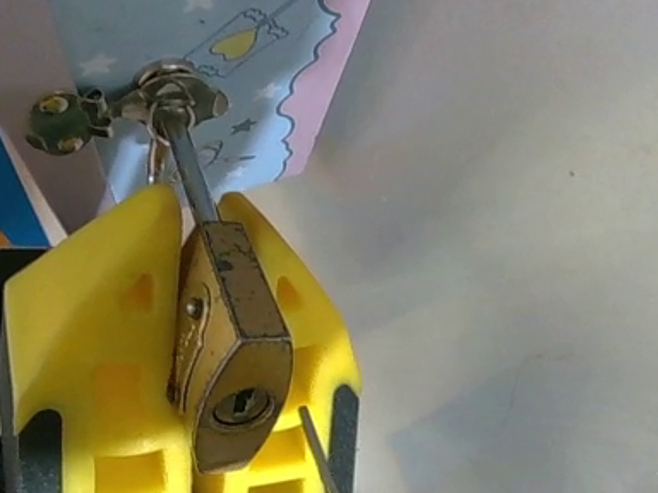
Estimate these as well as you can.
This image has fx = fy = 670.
The vector from the key at <323, 456> to the spot at <600, 86> has a length of eight centimetres.
The distance of the spot at <124, 160> from the spot at <84, 7> is about four centimetres.
The range from the camera to the key at <323, 456> is twelve centimetres.
